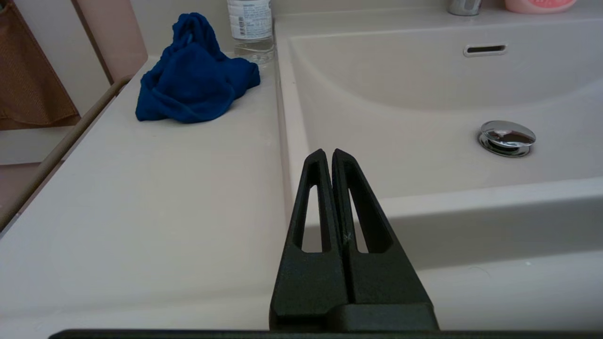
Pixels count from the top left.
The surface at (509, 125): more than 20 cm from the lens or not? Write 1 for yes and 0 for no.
1

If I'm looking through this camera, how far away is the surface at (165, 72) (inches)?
~13.3 in

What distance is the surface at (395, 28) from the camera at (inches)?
~17.3 in

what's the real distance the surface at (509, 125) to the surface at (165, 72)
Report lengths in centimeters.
~45.3 cm

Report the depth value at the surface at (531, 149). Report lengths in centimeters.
~40.7 cm

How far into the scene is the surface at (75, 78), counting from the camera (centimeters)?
~53.5 cm

